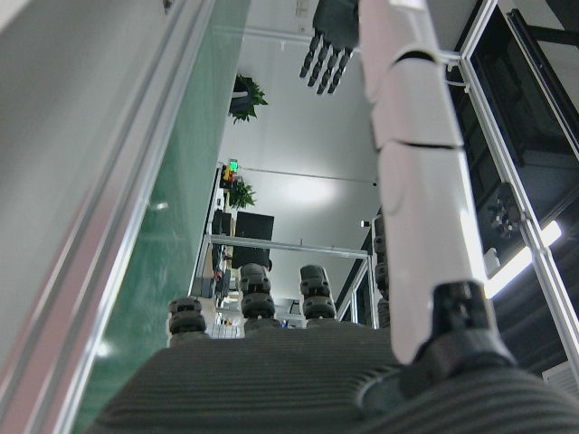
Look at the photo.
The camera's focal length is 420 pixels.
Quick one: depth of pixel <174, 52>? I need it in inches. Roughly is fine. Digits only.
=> 16
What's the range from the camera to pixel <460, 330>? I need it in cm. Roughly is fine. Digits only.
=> 7
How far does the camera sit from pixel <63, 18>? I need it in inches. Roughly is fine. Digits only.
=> 21
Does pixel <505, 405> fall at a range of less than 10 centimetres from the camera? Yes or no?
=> Yes.
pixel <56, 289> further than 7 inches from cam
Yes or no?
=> Yes.
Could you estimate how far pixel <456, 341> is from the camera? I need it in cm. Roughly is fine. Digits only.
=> 7
